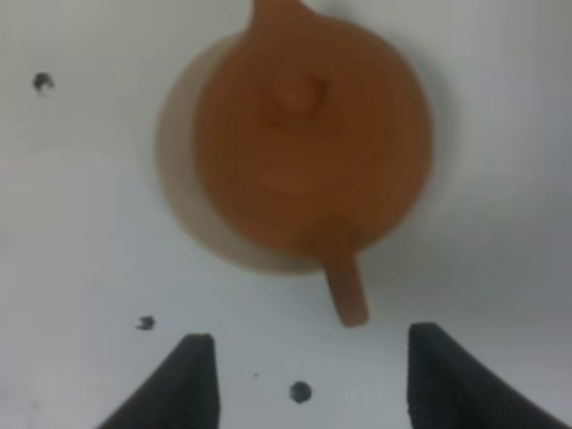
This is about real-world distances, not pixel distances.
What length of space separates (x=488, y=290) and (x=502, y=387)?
162 mm

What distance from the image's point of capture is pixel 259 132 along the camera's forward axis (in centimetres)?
18.7

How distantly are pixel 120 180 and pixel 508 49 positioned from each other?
0.620 ft

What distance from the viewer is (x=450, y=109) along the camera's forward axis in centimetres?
25.2

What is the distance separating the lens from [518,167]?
248 mm

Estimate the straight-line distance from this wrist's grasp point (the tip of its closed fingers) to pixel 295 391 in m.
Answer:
0.122

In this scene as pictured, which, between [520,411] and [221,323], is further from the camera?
[221,323]

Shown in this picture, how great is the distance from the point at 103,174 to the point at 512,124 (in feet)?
0.614

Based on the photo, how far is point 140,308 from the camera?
23.8 cm

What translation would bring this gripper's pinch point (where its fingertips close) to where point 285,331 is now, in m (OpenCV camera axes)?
(-0.004, 0.020, 0.117)

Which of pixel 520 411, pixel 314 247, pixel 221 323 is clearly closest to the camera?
pixel 520 411

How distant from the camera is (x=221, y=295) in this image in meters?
0.238

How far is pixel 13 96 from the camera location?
0.825ft

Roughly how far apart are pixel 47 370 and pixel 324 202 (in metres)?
0.143

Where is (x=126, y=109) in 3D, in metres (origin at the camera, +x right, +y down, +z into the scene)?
(-0.074, -0.049, 0.250)

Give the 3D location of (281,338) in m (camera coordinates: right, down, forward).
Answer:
(-0.003, 0.053, 0.237)

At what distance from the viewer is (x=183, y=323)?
0.777 feet

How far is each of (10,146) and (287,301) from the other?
0.143 metres

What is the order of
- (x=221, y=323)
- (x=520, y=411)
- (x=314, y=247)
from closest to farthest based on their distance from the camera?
(x=520, y=411) → (x=314, y=247) → (x=221, y=323)

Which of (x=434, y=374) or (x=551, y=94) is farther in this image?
(x=551, y=94)

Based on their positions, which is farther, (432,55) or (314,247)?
(432,55)

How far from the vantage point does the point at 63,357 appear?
236mm

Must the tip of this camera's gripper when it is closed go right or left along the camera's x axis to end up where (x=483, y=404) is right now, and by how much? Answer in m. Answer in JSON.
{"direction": "right", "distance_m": 0.027}

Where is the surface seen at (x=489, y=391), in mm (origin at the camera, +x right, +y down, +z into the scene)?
(32, 28, 88)

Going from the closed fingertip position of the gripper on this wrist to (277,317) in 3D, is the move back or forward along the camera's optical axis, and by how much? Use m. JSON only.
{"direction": "forward", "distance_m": 0.118}

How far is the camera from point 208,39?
25.5 cm

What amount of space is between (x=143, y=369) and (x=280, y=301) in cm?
6.5
